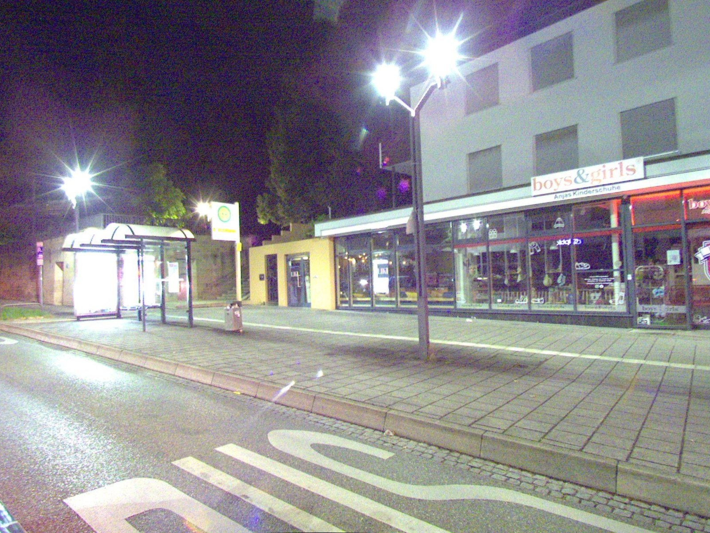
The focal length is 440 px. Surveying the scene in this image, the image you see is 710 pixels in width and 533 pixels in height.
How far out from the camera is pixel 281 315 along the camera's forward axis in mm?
15124

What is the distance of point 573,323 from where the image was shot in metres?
11.3

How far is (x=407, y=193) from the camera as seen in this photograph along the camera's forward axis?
30.2m

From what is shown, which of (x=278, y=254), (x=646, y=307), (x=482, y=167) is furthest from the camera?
(x=278, y=254)

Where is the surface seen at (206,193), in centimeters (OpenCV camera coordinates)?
(-2041, -964, 5921)

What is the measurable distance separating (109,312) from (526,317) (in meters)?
13.0

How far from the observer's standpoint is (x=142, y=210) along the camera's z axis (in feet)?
101

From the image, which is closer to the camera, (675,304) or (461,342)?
(461,342)

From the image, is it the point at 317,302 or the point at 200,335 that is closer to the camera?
the point at 200,335

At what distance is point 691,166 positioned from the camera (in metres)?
9.25

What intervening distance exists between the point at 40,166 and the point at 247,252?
1670 inches

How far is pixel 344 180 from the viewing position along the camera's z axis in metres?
26.2

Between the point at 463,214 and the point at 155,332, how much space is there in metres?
8.85

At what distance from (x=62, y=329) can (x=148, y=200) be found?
21575mm

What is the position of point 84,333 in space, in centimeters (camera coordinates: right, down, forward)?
(-668, 161, 1048)

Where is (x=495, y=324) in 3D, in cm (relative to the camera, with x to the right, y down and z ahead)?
(350, 142, 1143)

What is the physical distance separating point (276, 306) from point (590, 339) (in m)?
12.8

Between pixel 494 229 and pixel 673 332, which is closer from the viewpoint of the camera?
pixel 673 332

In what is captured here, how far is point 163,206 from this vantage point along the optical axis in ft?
105

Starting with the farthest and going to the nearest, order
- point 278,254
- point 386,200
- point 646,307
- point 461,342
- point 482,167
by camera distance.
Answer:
point 386,200 > point 278,254 > point 482,167 > point 646,307 > point 461,342

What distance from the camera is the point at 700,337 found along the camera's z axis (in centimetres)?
883

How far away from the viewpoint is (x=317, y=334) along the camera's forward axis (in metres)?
10.6

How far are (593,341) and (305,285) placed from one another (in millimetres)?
11385
